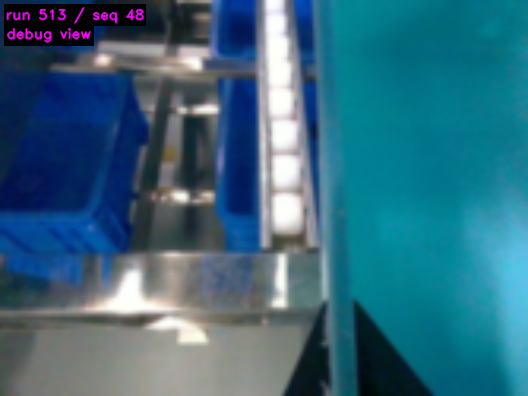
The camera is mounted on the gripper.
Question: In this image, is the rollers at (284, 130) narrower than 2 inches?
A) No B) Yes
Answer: B) Yes

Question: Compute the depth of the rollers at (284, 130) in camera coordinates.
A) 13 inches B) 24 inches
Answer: A) 13 inches

